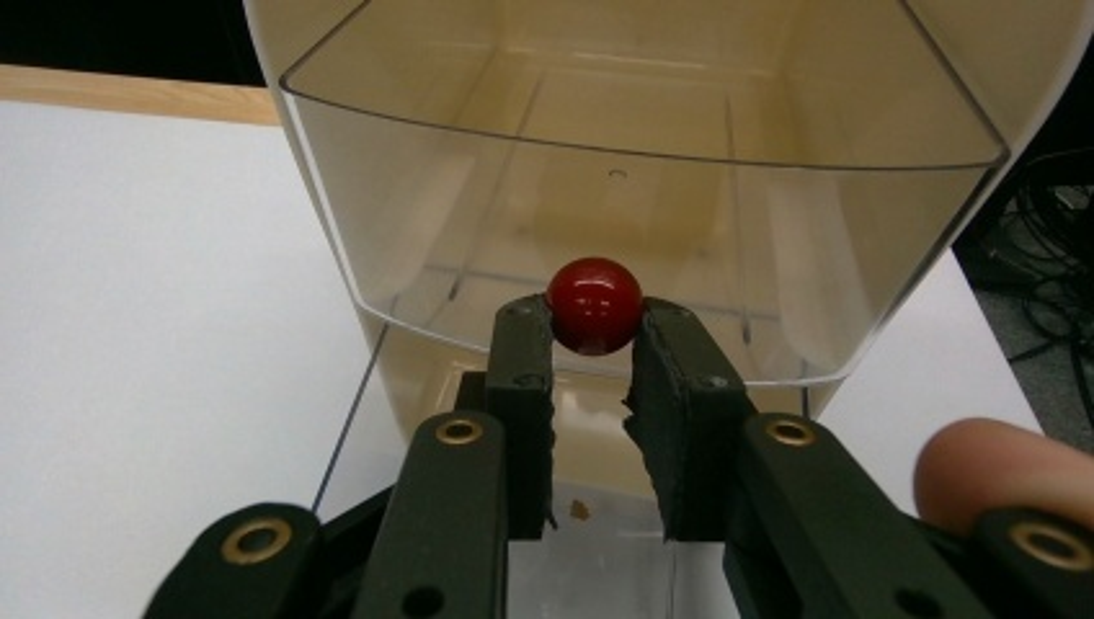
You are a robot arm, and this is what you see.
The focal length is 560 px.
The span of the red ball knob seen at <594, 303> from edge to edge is 1.8 cm.
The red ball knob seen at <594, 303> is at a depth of 10.5 cm.
